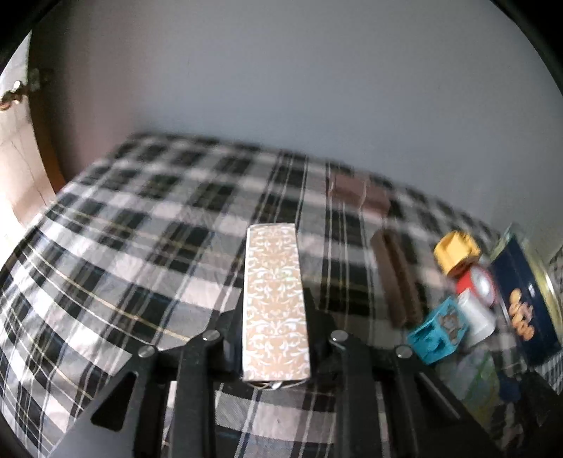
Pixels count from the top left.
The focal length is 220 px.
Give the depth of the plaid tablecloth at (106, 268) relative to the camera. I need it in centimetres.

About 13.4 cm from the camera.

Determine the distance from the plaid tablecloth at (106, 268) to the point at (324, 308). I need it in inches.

~6.8 in

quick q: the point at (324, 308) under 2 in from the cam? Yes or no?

no

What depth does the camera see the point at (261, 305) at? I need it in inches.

Somewhere near 3.3 in.

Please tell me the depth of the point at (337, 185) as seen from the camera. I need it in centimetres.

About 22.7 cm from the camera.

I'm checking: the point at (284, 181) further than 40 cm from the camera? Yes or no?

no

